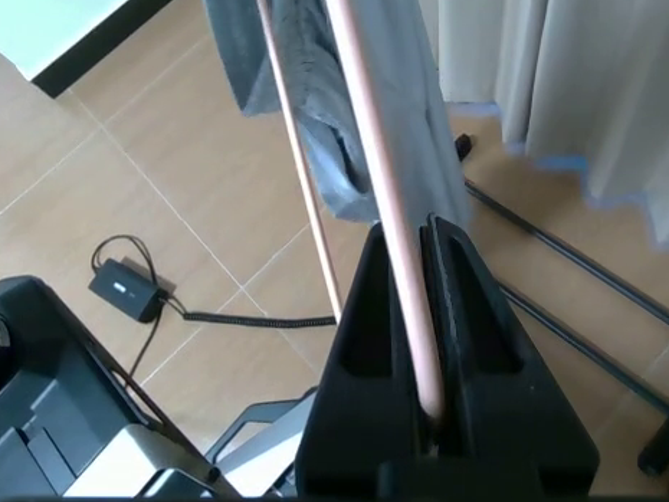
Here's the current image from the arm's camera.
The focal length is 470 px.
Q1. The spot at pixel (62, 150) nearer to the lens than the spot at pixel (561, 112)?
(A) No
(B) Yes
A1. (A)

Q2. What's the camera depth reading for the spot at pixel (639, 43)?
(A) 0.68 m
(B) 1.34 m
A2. (A)

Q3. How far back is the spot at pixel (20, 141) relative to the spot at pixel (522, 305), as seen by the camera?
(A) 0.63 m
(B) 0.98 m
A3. (A)

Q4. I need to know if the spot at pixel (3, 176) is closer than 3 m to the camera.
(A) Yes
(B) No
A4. (A)

